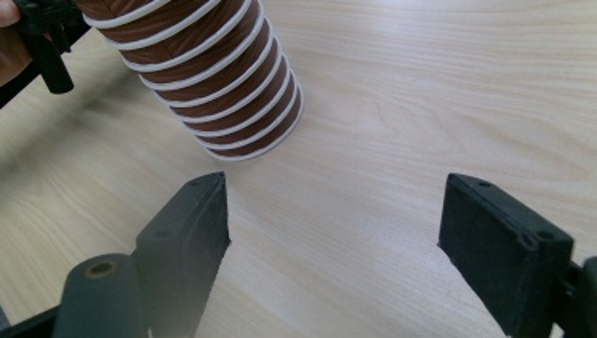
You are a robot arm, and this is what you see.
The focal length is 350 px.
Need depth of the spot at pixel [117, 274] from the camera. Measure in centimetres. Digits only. 6.3
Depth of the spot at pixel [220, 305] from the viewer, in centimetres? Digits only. 19.4
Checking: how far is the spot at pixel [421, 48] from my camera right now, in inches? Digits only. 9.8
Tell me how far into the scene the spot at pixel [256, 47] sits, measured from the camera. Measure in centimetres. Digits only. 20.4
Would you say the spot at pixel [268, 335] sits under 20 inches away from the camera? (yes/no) Yes.
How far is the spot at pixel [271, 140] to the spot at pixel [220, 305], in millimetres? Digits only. 111
